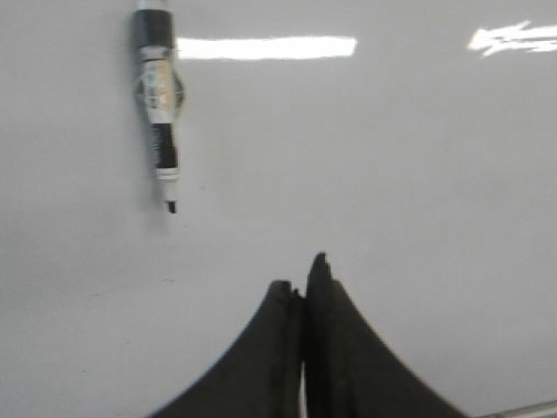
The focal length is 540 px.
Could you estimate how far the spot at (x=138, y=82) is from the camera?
33.5 centimeters
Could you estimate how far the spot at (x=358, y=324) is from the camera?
9.9 centimeters
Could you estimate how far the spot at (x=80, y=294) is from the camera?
37.4 centimeters
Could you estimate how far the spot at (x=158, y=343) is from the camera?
39.6 centimeters
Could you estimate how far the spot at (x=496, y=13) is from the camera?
38.4 centimeters
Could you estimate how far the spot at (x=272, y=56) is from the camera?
35.7 centimeters
